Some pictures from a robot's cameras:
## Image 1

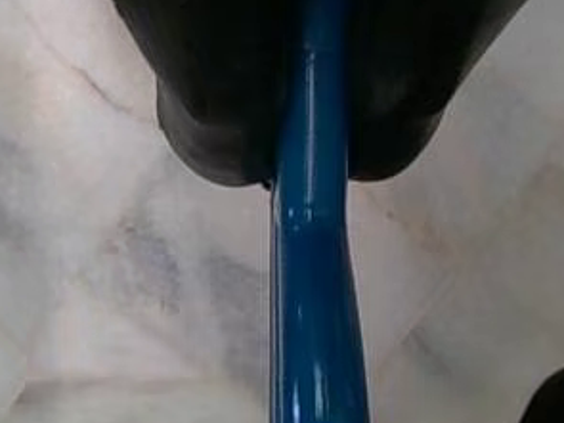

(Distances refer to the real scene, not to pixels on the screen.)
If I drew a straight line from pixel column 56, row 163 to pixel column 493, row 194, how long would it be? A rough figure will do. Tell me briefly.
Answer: Looks like 371 mm.
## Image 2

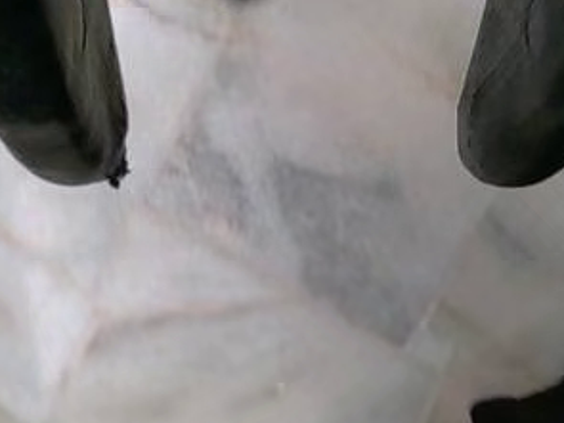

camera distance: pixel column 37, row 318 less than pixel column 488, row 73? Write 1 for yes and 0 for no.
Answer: 0
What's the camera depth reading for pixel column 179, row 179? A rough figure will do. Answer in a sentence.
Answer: I'd estimate 628 mm.
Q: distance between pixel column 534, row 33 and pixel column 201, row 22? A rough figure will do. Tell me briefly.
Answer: Looks like 565 mm.
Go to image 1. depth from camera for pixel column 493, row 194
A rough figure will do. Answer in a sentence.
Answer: I'd estimate 651 mm.
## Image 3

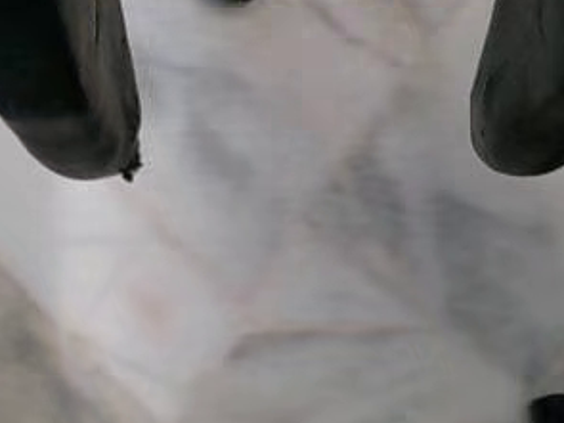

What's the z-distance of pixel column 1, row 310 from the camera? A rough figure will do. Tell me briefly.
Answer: Close to 626 mm.
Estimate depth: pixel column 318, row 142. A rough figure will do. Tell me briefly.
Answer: 632 mm, roughly.
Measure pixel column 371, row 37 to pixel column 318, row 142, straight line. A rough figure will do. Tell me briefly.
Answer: 95 mm
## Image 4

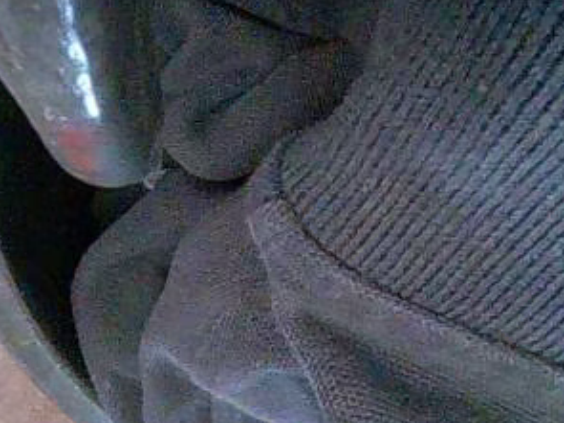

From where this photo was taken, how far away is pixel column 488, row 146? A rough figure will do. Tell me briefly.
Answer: Depth: 66 mm.
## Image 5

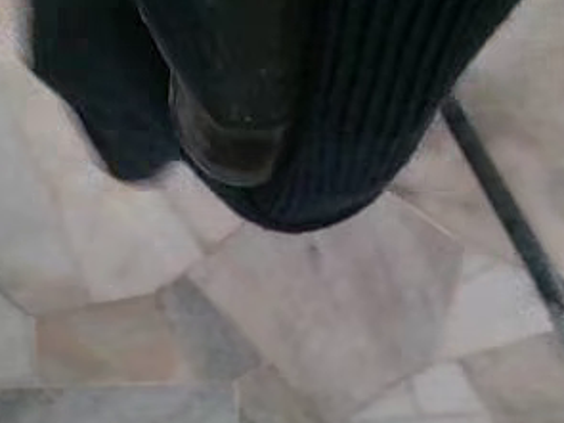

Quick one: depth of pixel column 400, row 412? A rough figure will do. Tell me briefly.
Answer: About 981 mm.
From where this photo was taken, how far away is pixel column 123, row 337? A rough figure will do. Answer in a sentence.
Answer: I'd estimate 908 mm.
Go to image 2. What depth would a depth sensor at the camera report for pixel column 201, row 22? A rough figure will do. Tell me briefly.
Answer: Estimated at 616 mm.
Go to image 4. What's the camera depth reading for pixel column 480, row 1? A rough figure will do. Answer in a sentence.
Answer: I'd estimate 63 mm.
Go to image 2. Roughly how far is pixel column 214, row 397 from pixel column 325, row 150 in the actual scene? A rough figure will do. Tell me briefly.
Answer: Looks like 229 mm.
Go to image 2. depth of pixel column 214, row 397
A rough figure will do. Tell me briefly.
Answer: 650 mm, roughly.
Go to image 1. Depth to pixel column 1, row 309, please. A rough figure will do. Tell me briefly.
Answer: Roughly 666 mm.
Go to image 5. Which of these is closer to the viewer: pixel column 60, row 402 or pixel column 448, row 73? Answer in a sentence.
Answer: I'd say pixel column 448, row 73.
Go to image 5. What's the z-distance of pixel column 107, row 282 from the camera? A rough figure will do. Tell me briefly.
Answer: 871 mm, roughly.
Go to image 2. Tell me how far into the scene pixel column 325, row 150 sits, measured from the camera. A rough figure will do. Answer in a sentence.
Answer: Its depth is about 636 mm.
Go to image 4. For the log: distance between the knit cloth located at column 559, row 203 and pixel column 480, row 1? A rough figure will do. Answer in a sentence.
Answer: They're about 19 mm apart.
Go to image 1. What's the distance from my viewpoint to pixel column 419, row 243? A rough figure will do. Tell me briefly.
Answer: Maybe 656 mm.
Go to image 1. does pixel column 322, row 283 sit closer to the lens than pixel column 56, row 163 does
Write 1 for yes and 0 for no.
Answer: 1
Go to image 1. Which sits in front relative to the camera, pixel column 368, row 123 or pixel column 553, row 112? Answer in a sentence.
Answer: Pixel column 368, row 123 sits closer.
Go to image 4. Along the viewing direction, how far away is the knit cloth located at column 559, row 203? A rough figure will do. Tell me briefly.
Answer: About 67 mm.
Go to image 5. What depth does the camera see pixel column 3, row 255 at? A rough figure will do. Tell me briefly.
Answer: Roughly 852 mm.
